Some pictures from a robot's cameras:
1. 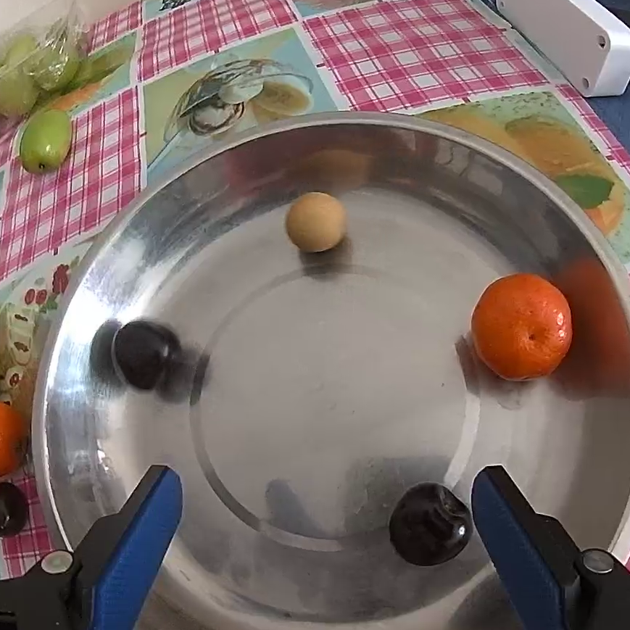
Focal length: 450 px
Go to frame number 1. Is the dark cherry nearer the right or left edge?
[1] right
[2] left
[1]
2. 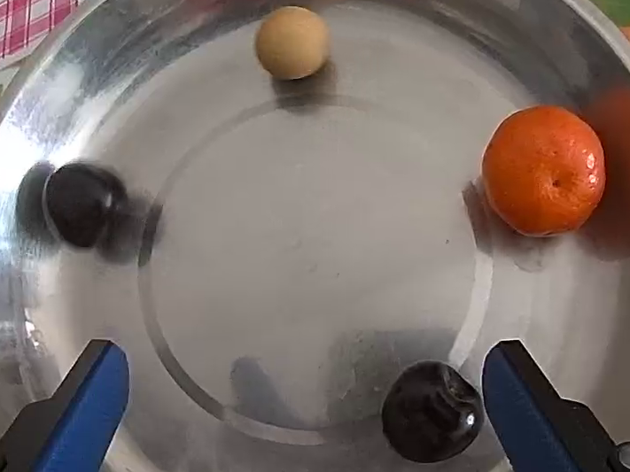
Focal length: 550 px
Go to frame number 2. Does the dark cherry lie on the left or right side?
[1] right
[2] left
[1]
